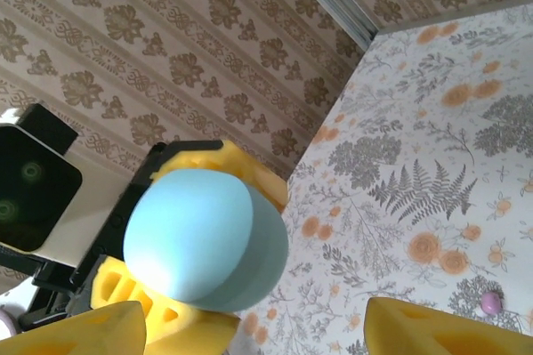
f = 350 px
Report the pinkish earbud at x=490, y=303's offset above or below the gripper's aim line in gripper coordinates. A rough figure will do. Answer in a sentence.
You'd move 0.18 meters down.
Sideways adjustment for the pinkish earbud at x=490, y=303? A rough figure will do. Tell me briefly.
About 0.24 meters right.
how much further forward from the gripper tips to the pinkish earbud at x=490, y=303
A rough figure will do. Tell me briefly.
Still 0.19 meters.
